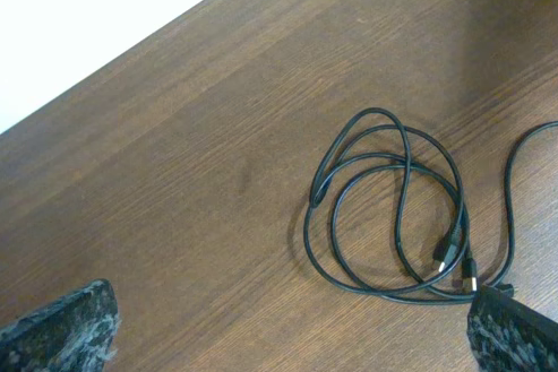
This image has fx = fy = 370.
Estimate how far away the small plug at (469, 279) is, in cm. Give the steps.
Physical span ≈ 3.4 cm
Edge pixels: (469, 258), (469, 292)
Span in pixels = 292 − 258 = 34 px
Distance = focal length × physical span / span in pixels = 370 × 3.4 / 34 = 37.0 cm
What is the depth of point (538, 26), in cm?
46.4
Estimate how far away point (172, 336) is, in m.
0.404
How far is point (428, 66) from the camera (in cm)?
46.9
